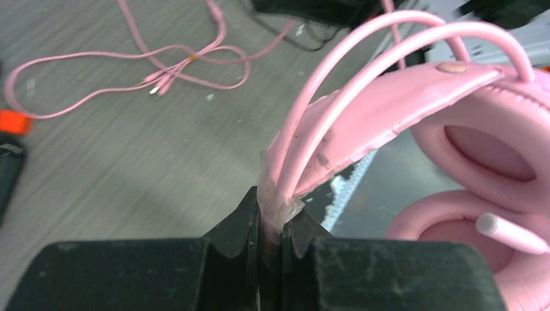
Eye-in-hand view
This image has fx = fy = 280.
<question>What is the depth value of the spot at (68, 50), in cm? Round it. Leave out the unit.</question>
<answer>40</answer>
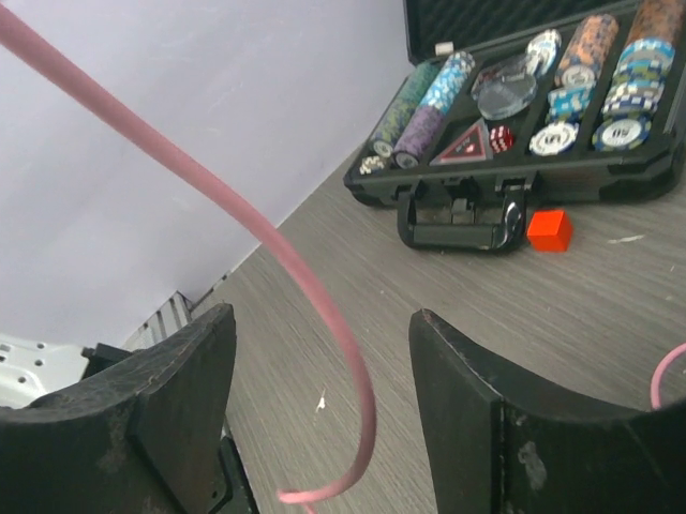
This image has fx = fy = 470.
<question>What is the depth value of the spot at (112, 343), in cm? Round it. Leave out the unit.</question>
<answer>74</answer>
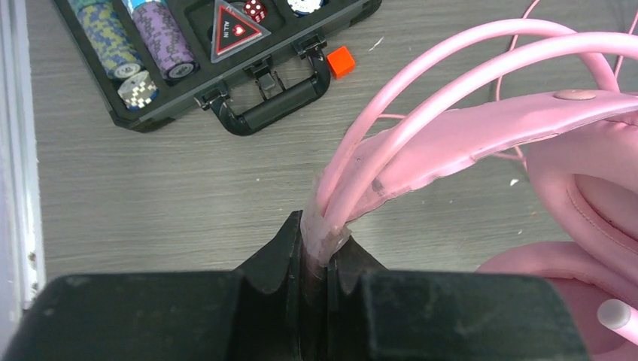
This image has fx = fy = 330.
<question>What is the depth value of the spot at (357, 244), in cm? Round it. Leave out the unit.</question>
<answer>10</answer>
